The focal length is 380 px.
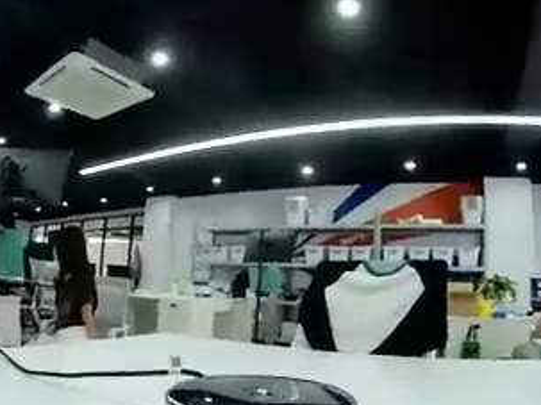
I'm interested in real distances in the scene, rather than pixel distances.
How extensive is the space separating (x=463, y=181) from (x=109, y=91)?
4.633 metres

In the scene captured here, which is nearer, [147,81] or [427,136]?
[147,81]

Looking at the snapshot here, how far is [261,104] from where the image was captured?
408.8 centimetres

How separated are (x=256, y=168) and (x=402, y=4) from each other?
3510mm

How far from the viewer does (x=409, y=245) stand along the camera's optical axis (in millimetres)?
4611

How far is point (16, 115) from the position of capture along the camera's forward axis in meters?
3.775

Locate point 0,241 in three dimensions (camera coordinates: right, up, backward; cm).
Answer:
(-136.0, -13.0, -154.6)

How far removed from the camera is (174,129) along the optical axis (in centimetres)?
459.1

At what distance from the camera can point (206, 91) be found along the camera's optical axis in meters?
3.855

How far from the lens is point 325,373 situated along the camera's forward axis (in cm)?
62.5

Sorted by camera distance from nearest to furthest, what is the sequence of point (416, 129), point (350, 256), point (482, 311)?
point (482, 311)
point (416, 129)
point (350, 256)

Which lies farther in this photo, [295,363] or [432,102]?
[432,102]

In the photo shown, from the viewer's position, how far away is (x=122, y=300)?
2.500 metres

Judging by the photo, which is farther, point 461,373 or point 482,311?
point 482,311

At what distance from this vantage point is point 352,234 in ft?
16.558

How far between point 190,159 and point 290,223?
1.726m

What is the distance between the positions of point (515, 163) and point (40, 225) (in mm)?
7571

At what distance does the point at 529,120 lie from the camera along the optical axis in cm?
290.6

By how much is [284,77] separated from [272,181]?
8.108 ft

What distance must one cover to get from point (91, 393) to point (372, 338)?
71.7 centimetres

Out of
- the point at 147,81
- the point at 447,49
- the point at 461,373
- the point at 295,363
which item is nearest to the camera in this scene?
the point at 461,373

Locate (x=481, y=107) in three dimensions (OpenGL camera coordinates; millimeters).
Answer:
(2245, 1124, -3582)

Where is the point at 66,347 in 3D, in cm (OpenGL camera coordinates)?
(-44.0, -28.7, -67.7)
